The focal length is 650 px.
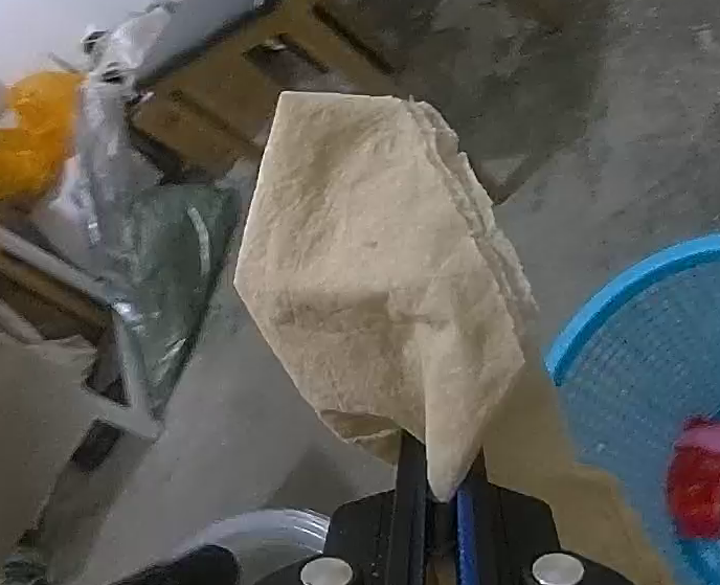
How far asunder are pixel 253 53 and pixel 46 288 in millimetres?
874

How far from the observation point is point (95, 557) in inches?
50.22

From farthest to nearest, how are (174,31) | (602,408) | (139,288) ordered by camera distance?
1. (139,288)
2. (174,31)
3. (602,408)

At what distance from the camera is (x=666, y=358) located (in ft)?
1.41

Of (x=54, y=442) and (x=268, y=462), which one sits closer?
(x=54, y=442)

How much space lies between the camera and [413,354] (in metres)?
0.09

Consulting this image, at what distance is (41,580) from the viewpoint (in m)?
1.38

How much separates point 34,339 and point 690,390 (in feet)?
5.29

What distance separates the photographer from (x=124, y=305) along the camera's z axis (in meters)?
1.32

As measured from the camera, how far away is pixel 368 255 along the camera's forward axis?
0.311 ft

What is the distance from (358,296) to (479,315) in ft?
0.06

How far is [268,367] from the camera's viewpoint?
106.9 centimetres

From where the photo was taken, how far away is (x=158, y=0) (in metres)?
1.76

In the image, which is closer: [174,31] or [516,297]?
[516,297]

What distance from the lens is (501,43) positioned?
98.5 cm

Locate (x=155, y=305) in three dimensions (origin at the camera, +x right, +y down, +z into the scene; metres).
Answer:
(-0.425, 0.026, 1.284)

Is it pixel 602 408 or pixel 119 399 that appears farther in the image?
pixel 119 399

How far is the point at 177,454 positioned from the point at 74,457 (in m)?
0.59

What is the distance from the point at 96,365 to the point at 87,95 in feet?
2.38

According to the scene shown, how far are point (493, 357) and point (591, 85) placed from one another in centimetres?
81.9

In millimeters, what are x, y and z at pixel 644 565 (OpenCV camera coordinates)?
(57, 56, 114)

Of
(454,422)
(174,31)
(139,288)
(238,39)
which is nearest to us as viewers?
(454,422)

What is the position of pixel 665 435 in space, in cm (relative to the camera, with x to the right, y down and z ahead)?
(24.3, 11.7, 46.6)
